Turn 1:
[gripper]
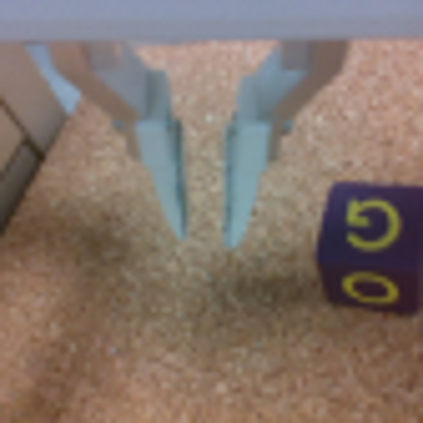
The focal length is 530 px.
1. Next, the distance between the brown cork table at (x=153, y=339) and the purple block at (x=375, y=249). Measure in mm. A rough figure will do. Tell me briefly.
Roughly 99 mm in a straight line.
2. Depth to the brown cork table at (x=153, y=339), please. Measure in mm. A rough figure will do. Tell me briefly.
The brown cork table at (x=153, y=339) sits about 221 mm away.
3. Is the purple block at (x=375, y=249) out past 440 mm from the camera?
Nope
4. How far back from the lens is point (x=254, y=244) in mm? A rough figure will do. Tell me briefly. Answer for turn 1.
The depth is 235 mm.
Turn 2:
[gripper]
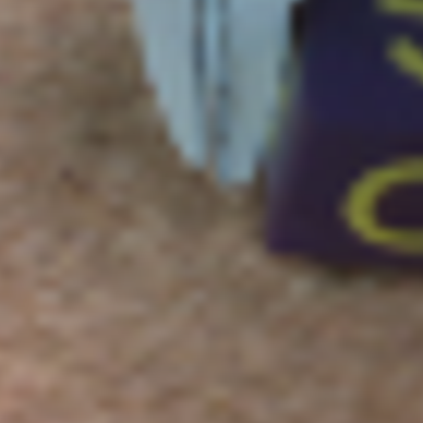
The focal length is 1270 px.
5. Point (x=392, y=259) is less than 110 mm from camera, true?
Nope
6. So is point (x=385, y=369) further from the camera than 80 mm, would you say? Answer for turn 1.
Yep
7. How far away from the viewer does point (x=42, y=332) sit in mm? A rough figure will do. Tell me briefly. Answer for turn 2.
Approximately 188 mm.
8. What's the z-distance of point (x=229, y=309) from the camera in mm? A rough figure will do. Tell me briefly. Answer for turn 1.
About 220 mm.
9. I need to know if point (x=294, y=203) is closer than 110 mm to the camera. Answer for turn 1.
Nope
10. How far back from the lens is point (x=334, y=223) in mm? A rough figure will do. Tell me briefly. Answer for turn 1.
The depth is 185 mm.
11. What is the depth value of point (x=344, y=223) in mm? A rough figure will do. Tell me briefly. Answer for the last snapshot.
182 mm or so.
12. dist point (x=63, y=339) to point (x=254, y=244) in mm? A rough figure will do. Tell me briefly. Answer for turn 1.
~93 mm
